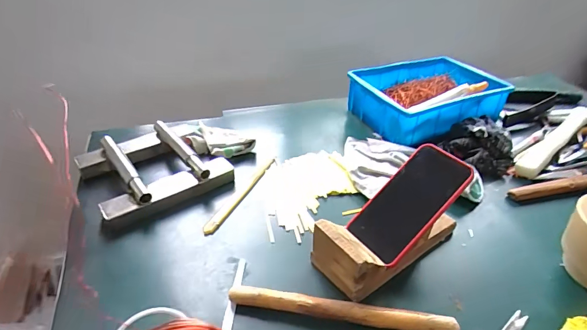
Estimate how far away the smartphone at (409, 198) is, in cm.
49.2
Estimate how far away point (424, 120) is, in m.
0.79
